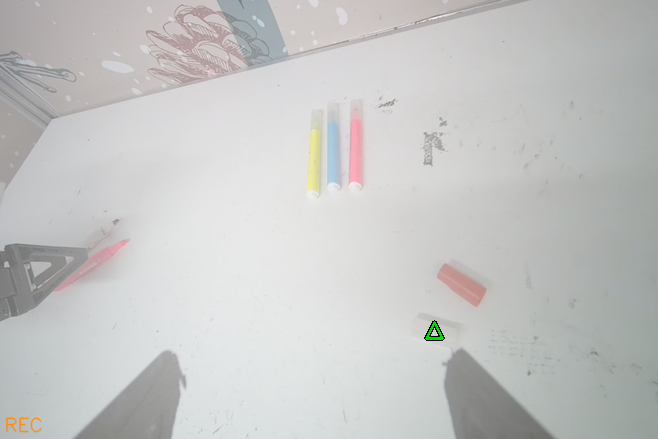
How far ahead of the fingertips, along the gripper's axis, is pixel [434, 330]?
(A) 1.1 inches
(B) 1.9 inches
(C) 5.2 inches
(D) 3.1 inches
C
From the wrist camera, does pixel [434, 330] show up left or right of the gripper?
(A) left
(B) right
B
